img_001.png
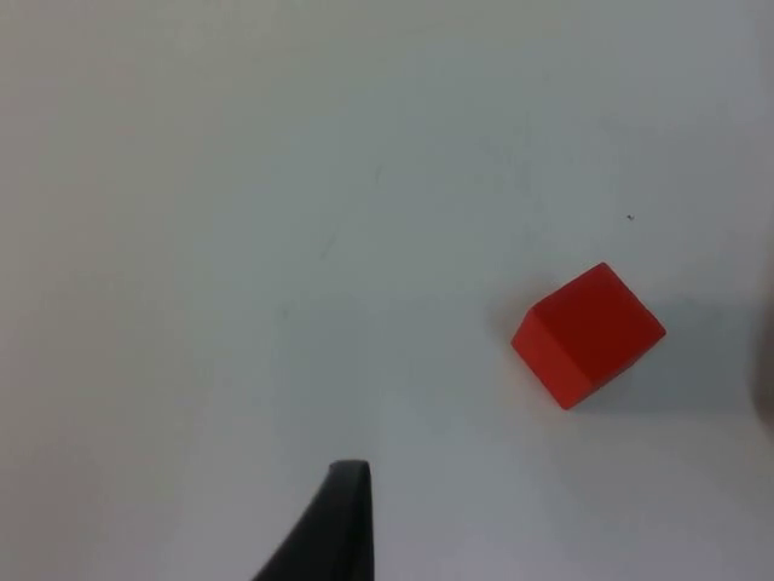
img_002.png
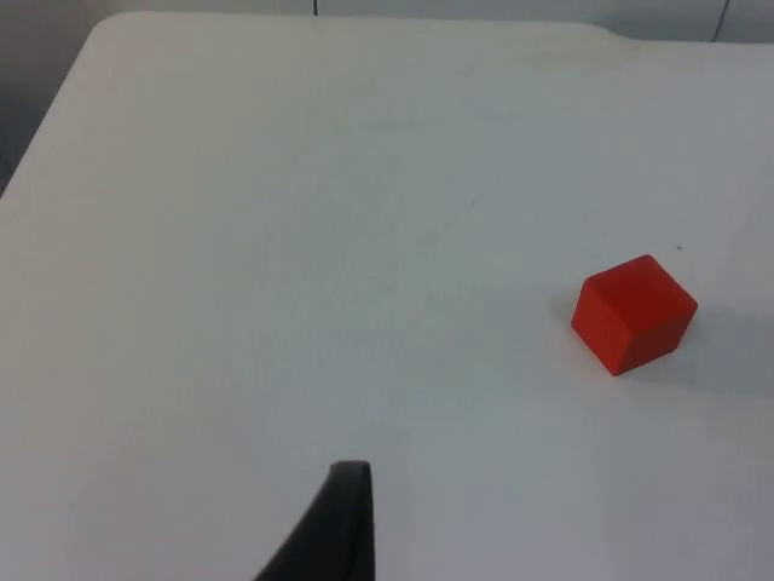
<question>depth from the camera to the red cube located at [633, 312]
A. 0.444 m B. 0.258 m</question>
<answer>A</answer>
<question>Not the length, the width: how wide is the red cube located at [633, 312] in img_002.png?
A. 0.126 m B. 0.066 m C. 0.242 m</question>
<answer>B</answer>
